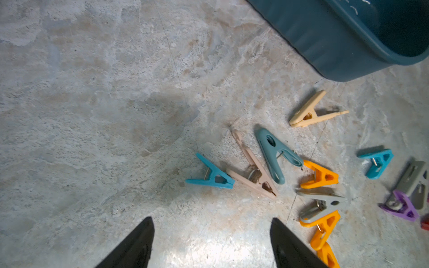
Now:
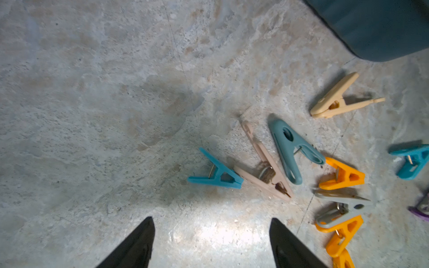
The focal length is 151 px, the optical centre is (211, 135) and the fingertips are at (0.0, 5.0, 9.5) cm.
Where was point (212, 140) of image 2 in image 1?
[207, 146]
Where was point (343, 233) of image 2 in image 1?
[323, 228]
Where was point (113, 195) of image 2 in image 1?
[118, 197]
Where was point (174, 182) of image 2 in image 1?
[174, 184]
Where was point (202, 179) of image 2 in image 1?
[199, 180]
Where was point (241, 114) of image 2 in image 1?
[231, 124]
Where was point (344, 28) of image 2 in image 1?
[311, 56]
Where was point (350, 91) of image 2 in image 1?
[321, 105]
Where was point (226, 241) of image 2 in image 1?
[220, 239]
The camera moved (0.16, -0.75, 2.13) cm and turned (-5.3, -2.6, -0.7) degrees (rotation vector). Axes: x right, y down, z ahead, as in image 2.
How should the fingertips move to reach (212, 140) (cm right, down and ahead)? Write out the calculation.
In image 1: (207, 146)
Lens distortion: small
Without the rotation = (207, 146) rotated by (5.3, 2.6, 0.7) degrees = (214, 132)
Disparity in y = 132 - 140 = -8 px, too small to triangulate
Estimated depth ≈ 13.7 cm
Right of the camera = (x - centre x) * depth / focal length = (212 - 211) * 13.7 / 151 = 0.1 cm
Down from the camera = (y - centre y) * depth / focal length = (140 - 135) * 13.7 / 151 = 0.5 cm
Offset = (right, down, depth) - fingertips = (0.1, 0.5, 13.7) - (0.0, 5.0, 9.5) = (0.1, -4.5, 4.2) cm
Between the fingers? no
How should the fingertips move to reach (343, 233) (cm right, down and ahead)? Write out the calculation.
In image 1: (323, 228)
Lens distortion: small
Without the rotation = (323, 228) rotated by (5.3, 2.6, 0.7) degrees = (327, 214)
Disparity in y = 214 - 233 = -19 px
Pixels from centre = 214 - 135 = 79 px
Depth = (focal length * move down - pixels from centre * move ahead) / disparity = (151 * (-0.75) - 79 * 2.13) / (-19) = (-113.25 - 168.27) / (-19) = -281.52 / (-19) = 14.8 cm
Right of the camera ≈ 13.0 cm
Down from the camera ≈ 9.0 cm
Offset = (right, down, depth) - fingertips = (13.0, 9.0, 14.8) - (0.0, 5.0, 9.5) = (13.0, 4.0, 5.3) cm
Between the fingers? no
